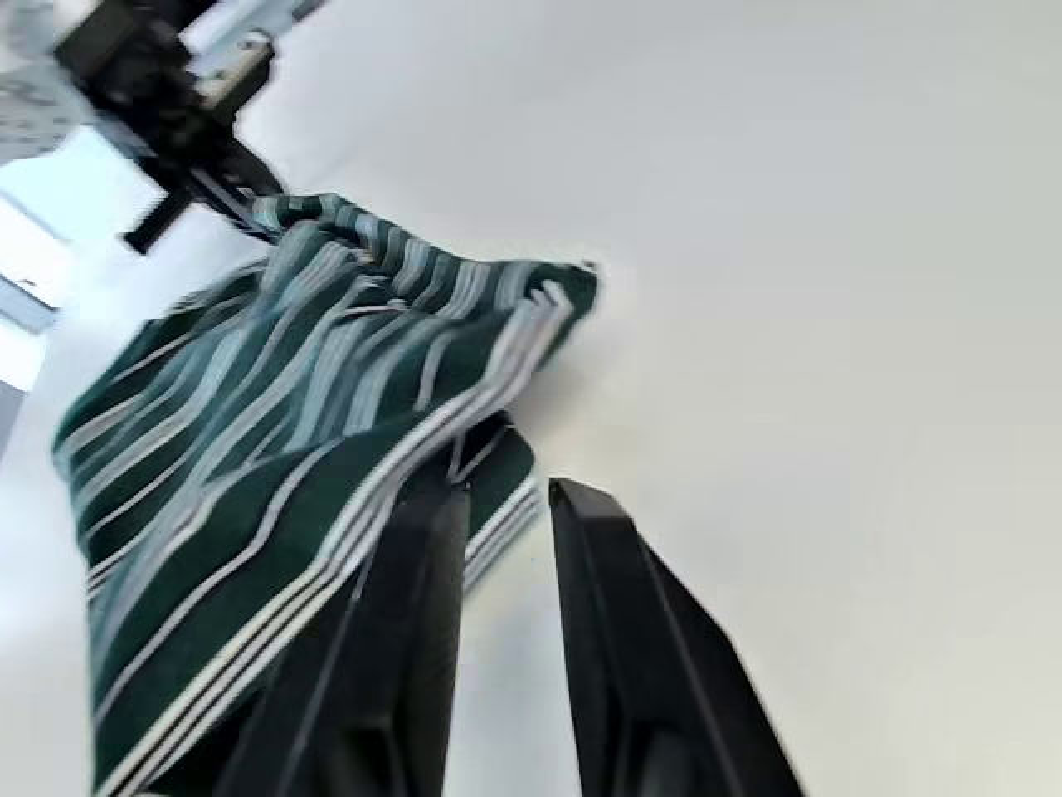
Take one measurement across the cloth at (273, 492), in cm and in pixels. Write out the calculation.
True size ~ 20.0 cm
Opposite edges: (93, 689), (485, 262)
Size in the image = sqrt((485 - 93)**2 + (689 - 262)**2) = 580 px
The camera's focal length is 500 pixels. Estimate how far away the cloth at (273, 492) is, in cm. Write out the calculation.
Depth = focal length * true size / size in the image = 500 * 20.0 / 580 = 17.2 cm
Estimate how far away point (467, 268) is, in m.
0.207
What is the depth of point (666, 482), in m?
0.155
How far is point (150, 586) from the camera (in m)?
0.173
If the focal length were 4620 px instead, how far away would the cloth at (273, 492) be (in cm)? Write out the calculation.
Depth = focal length * true size / size in the image = 4620 * 20.0 / 580 = 159.3 cm
